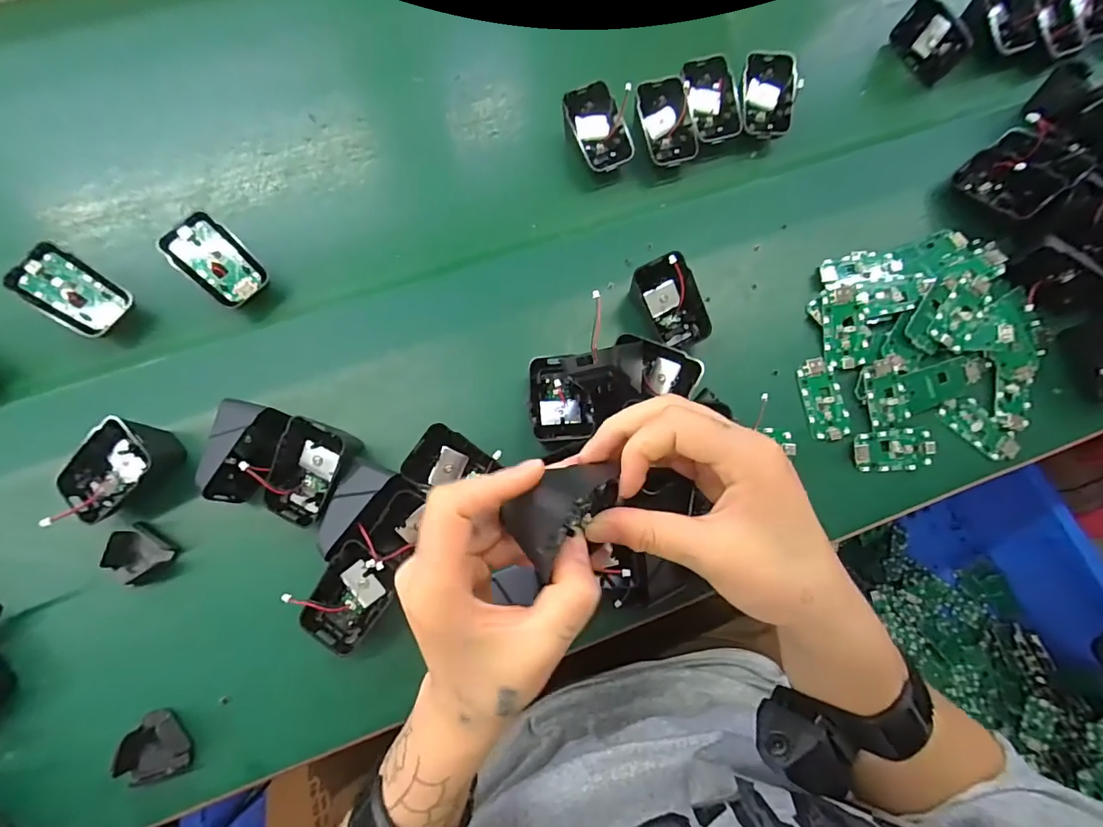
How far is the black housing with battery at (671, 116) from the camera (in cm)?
42.2
